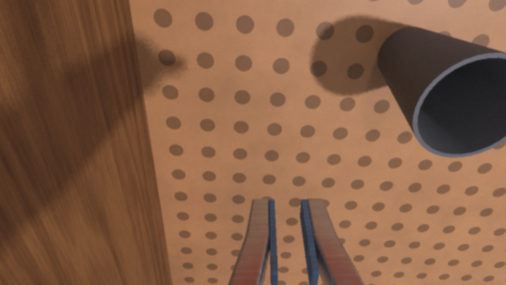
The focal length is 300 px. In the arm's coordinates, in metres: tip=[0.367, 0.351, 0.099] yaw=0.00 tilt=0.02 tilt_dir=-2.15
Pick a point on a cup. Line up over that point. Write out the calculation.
Cup: at (462, 96)
Going straight down, the gripper lands at: (275, 56)
Error right in the picture ≈ 0.150 m
Error up in the picture ≈ -0.012 m
Picture right, in the arm's axes = (cos(yaw), sin(yaw)) = (cos(0.00), sin(0.00)) = (1.000, 0.000)
Picture up, in the arm's axes = (-sin(yaw), cos(yaw)) = (0.000, 1.000)
Move = error right × picture right + error up × picture up = 0.150 × (1.000, 0.000) + (-0.012) × (0.000, 1.000) = (0.150, -0.012) m
Goal = tip + move = (0.367, 0.351) + (0.150, -0.012) = (0.517, 0.339) m
Distance to move = √(0.150² + (-0.012)²) = 0.150 m
Lined up before the move (within 0.02 m)? 0.150 ≥ 0.02, so no
